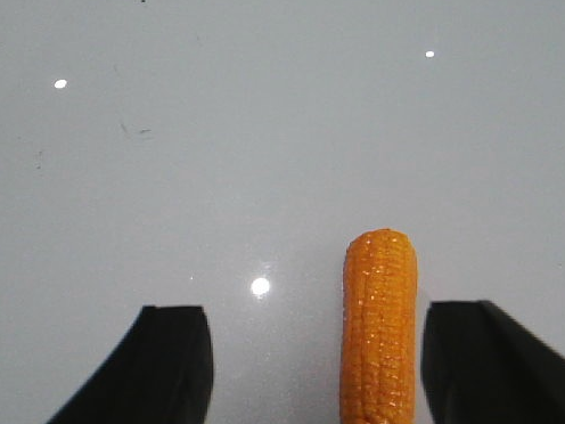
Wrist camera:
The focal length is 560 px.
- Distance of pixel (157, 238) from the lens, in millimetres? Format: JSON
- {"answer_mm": 420}
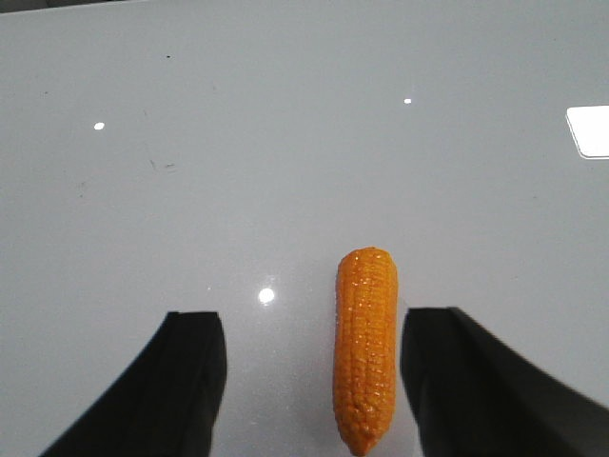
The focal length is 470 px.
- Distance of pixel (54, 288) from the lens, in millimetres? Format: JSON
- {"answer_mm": 408}
